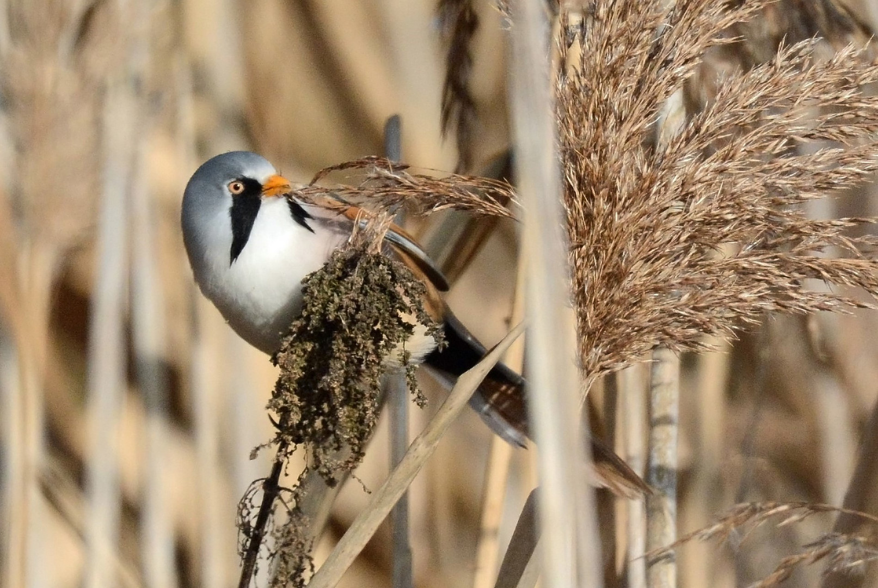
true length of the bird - 14.5 cm.
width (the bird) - 4.3 cm.
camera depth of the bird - 32.4 cm.
